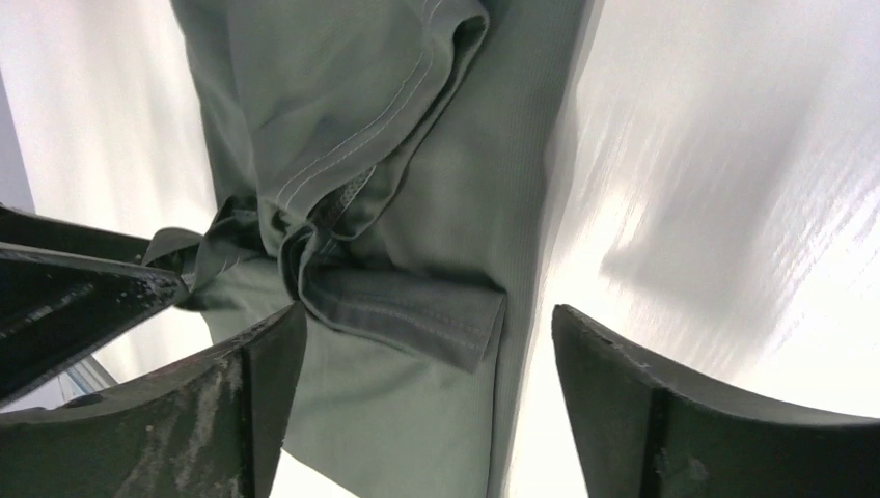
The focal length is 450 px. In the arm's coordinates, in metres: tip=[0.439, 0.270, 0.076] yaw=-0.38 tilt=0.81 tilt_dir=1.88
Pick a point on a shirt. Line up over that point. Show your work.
Shirt: at (416, 208)
Where the gripper would land: (493, 276)
Error right in the image ≈ -0.036 m
Error up in the image ≈ 0.025 m
Image right, in the arm's axes = (cos(yaw), sin(yaw)) = (cos(-0.38), sin(-0.38)) = (0.929, -0.371)
Image up, in the arm's axes = (-sin(yaw), cos(yaw)) = (0.371, 0.929)
Move = error right × image right + error up × image up = -0.036 × (0.929, -0.371) + 0.025 × (0.371, 0.929) = (-0.024, 0.037) m
Goal = tip + move = (0.439, 0.270) + (-0.024, 0.037) = (0.415, 0.307) m
Length of the move = √((-0.024)² + 0.037²) = 0.044 m
Lined up to begin with (within 0.02 m)? 0.044 ≥ 0.02, so no
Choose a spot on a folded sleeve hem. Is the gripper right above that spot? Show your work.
Folded sleeve hem: at (404, 317)
Where the gripper would land: (493, 276)
Error right in the image ≈ -0.034 m
Error up in the image ≈ -0.021 m
Image right, in the arm's axes = (cos(yaw), sin(yaw)) = (cos(-0.38), sin(-0.38)) = (0.929, -0.371)
Image up, in the arm's axes = (-sin(yaw), cos(yaw)) = (0.371, 0.929)
Move = error right × image right + error up × image up = -0.034 × (0.929, -0.371) + (-0.021) × (0.371, 0.929) = (-0.039, -0.007) m
Goal = tip + move = (0.439, 0.270) + (-0.039, -0.007) = (0.400, 0.263) m
Length of the move = √((-0.039)² + (-0.007)²) = 0.040 m
Lined up (within 0.02 m)? 0.040 ≥ 0.02, so no
